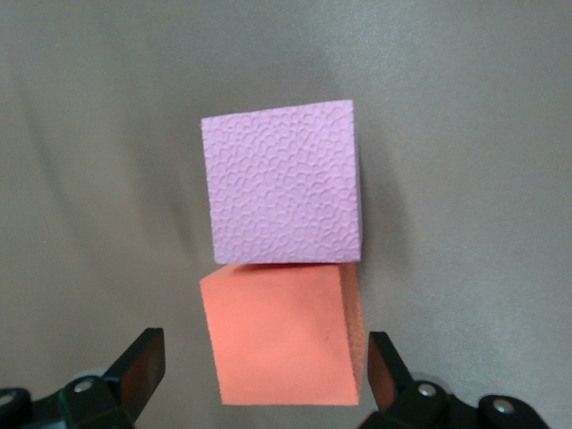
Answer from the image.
(1) Is the separation between the pink block @ (284, 182) and the tool tip below 4 centimetres? Return a boolean.
Solution: false
(2) Is the separation between the red block @ (281, 335) and the tool tip below 4 centimetres? Return a boolean.
Solution: true
